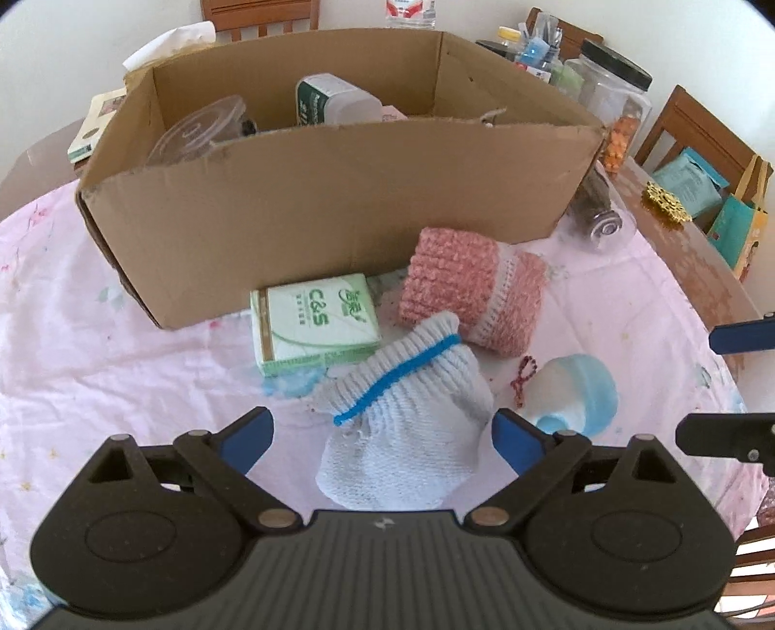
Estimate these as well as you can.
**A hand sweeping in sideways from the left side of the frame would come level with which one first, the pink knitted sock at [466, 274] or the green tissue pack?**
The green tissue pack.

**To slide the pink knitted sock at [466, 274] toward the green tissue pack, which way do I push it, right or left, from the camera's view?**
Left.

